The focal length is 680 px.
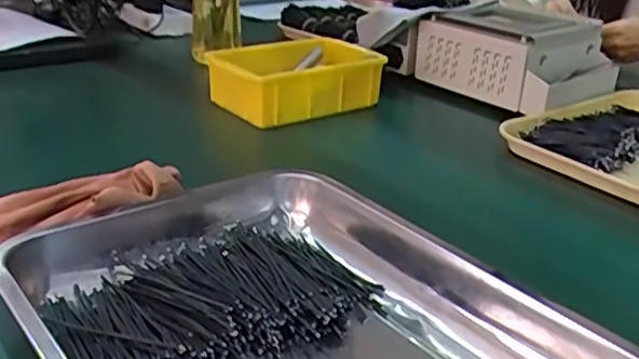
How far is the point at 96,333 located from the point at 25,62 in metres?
0.588

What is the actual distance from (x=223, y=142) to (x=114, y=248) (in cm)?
38.3

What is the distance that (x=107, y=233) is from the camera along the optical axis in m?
0.473

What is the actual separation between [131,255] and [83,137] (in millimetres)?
691

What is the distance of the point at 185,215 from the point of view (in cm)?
50.9

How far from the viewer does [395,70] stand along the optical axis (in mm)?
973

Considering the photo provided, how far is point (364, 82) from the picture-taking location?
829 mm

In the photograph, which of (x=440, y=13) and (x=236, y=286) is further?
(x=440, y=13)

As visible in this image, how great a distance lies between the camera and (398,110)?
953mm

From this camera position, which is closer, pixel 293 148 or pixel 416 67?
pixel 293 148

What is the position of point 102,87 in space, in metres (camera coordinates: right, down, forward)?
(-0.319, -0.135, 0.991)

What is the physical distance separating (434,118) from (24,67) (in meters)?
0.554

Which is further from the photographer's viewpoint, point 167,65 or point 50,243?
point 167,65

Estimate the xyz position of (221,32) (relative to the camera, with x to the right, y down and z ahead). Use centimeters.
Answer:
(-14.6, -21.9, 101.1)

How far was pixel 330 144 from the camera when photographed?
836 mm

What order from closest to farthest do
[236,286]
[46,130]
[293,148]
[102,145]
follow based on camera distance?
[236,286] < [293,148] < [46,130] < [102,145]

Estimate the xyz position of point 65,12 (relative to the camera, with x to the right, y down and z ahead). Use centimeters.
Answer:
(-38.8, -25.4, 103.0)

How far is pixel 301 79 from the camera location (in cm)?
77.4

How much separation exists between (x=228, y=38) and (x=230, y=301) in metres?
0.678

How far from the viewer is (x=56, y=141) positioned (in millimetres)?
1086

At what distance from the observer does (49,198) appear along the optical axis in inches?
20.17

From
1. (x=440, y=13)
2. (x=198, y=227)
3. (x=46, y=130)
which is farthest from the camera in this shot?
(x=46, y=130)

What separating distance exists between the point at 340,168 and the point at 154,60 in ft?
1.222
